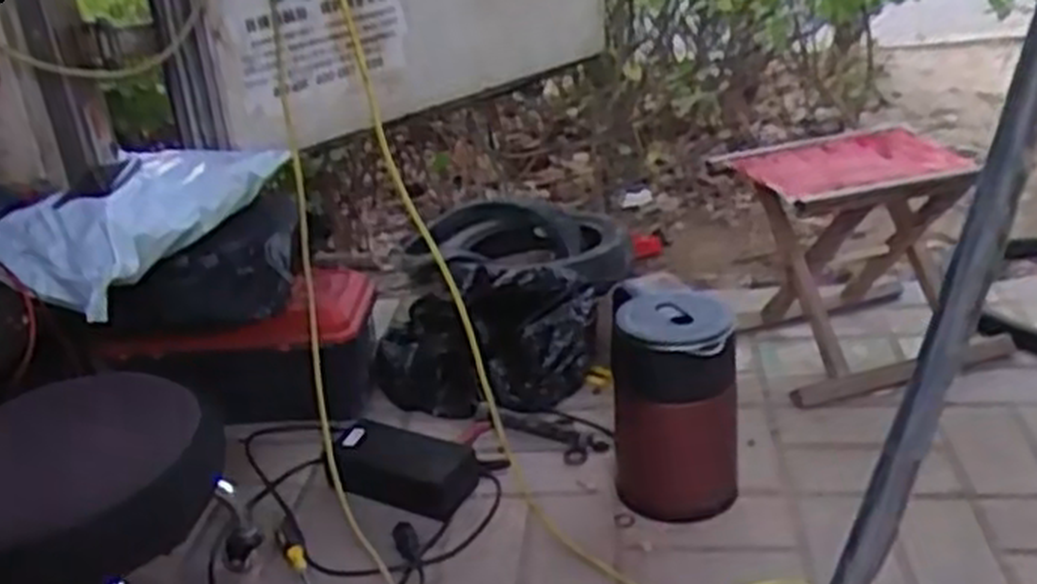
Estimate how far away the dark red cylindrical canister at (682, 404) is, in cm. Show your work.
Endpoints: (675, 288), (673, 521)
Physical span ≈ 27.4 cm
Apparent span = √((675 - 673)² + (521 - 288)²) = 233 px
Focal length ≈ 990 px
Depth = focal length × physical span / apparent span = 990 × 27.4 / 233 = 116.4 cm
